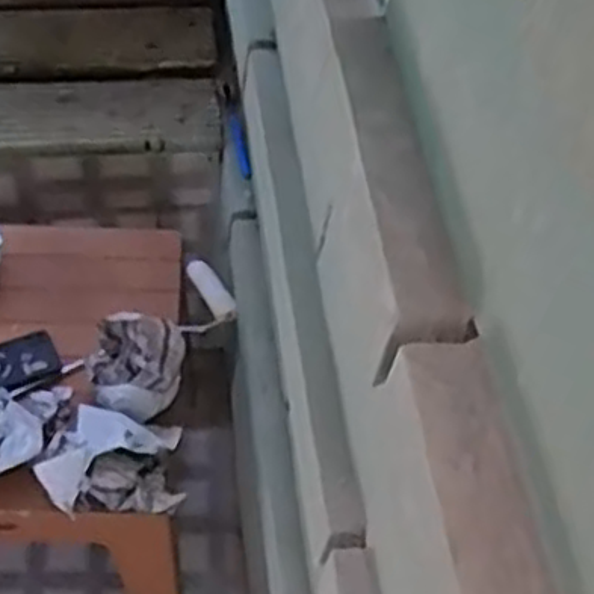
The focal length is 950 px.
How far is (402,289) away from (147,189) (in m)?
1.00

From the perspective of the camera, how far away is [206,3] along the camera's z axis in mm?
1555

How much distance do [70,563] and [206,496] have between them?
10.11 inches

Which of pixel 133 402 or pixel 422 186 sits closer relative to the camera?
pixel 422 186

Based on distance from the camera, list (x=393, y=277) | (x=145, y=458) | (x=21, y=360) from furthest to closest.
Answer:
(x=21, y=360) > (x=145, y=458) > (x=393, y=277)

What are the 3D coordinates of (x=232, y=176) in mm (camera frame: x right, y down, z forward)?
(-94, -173, 1378)

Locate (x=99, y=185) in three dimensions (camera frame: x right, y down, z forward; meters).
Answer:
(-0.306, -0.173, 1.468)

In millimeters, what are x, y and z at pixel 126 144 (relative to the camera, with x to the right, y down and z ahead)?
(-255, -228, 1424)

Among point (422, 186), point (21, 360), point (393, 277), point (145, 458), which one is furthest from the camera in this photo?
point (21, 360)

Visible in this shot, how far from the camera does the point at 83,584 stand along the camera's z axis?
1.55m

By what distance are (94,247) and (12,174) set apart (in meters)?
0.20

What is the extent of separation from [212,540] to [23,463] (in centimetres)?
56.2

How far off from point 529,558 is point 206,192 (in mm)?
1120

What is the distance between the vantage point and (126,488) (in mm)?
1092

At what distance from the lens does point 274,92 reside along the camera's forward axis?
42.41 inches

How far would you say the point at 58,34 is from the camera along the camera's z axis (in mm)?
1494

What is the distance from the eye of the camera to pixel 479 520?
468 millimetres

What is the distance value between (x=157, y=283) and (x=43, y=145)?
28.4 cm

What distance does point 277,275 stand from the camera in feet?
3.28

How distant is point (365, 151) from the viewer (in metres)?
0.62

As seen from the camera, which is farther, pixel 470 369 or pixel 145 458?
pixel 145 458

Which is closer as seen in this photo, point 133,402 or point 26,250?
point 133,402

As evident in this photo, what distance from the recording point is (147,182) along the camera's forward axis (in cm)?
148.7
